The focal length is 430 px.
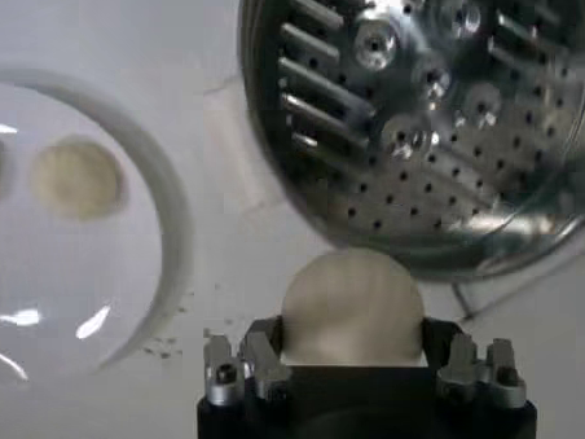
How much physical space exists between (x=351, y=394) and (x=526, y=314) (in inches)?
19.47

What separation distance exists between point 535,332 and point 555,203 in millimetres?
307

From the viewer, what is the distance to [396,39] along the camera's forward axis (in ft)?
1.101

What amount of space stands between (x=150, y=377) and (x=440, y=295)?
37.1 centimetres

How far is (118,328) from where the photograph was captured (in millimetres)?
494

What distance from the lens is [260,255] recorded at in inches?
20.03

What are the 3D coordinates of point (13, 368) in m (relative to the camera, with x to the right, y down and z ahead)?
(-0.310, 0.166, 0.503)

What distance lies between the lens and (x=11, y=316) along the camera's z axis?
0.496 metres

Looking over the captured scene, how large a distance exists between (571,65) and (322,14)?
0.692 feet

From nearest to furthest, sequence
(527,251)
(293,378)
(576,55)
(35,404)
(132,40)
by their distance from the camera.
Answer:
(293,378), (527,251), (576,55), (132,40), (35,404)

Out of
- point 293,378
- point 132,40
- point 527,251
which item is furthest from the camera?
point 132,40

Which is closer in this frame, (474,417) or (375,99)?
(474,417)

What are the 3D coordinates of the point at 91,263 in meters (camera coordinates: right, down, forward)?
(-0.220, 0.049, 0.491)

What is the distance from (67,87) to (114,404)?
14.34 inches

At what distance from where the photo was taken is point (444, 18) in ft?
1.092

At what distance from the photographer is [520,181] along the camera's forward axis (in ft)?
1.171

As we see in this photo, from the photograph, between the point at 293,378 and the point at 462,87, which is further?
the point at 462,87

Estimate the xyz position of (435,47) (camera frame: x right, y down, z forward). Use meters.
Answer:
(0.115, -0.138, 0.337)

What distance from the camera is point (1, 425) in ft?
1.721

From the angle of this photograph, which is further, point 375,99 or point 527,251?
point 375,99

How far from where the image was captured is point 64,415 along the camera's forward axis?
0.528 metres

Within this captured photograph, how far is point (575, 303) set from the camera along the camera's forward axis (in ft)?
1.796

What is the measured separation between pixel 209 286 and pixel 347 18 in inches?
12.86
